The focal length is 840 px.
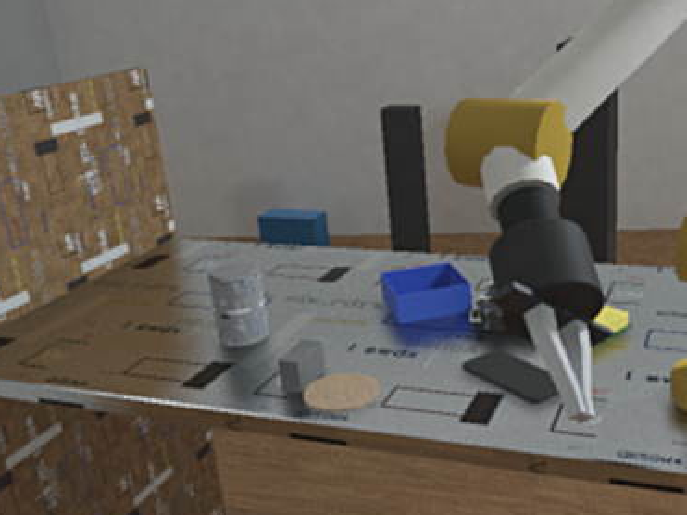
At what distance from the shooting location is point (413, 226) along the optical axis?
9.146 feet

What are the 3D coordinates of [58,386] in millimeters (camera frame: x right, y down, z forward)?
(-385, 177, 1215)

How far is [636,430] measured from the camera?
3.046 ft

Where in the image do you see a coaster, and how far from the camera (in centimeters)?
[341,391], 109.4 centimeters

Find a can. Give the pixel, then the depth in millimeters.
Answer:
(237,304), 1245 millimeters

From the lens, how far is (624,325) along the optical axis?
117.1 centimetres

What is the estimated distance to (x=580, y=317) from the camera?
631mm

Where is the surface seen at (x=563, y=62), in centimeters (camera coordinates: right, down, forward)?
(20.0, -17.6, 73.9)

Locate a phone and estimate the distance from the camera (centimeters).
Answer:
(513, 375), 107.2 centimeters

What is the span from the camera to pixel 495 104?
72.4 centimetres

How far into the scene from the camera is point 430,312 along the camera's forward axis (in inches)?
50.83

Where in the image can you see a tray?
(426, 301)

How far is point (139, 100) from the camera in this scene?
5.654 ft

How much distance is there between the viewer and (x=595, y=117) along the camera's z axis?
2.36 metres
